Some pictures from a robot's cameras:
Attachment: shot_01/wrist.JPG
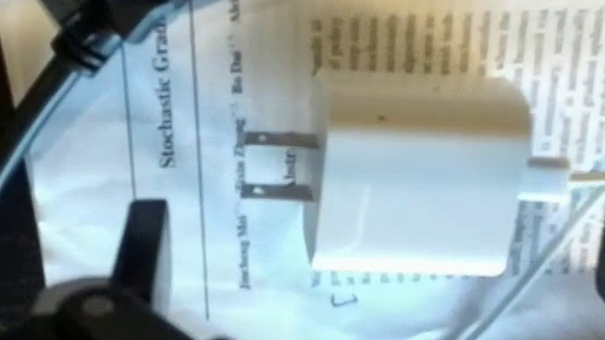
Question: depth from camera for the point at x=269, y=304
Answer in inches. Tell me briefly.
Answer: Estimated at 8 in.

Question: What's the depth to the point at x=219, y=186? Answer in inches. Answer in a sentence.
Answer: The depth is 8 in.

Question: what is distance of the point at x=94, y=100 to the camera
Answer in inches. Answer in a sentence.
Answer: I'd say 7 in.

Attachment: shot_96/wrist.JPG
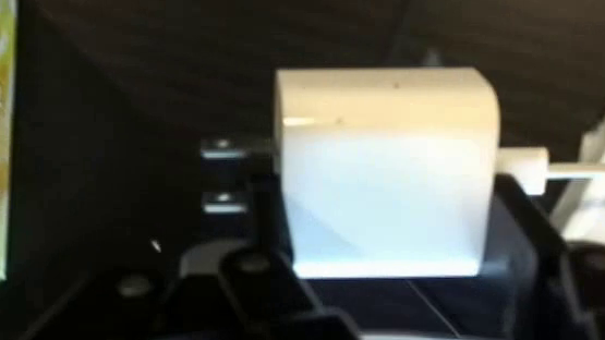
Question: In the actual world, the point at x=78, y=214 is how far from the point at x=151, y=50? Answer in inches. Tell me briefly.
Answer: Around 3 in.

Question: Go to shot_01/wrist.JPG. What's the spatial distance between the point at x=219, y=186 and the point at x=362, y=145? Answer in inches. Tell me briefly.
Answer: Somewhere around 2 in.

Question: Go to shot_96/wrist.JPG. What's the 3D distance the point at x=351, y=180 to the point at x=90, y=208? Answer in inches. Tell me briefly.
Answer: Around 7 in.

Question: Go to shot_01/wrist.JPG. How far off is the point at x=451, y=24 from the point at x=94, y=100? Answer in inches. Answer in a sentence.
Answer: It's about 3 in.

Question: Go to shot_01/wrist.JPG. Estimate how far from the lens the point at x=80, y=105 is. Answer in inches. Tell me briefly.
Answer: Depth: 7 in.

